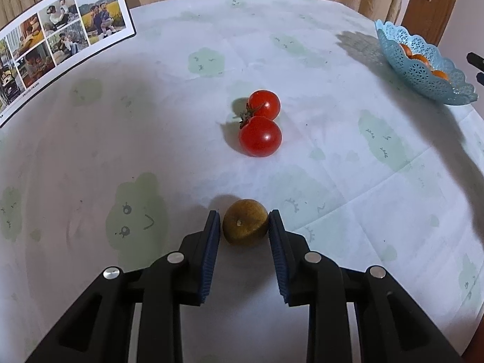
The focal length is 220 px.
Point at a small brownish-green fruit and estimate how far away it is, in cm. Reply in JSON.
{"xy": [245, 222], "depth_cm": 11.0}
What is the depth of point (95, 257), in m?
0.10
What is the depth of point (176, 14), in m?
0.33
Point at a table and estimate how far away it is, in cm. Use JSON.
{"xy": [351, 175], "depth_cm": 14.9}
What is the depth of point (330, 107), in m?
0.19
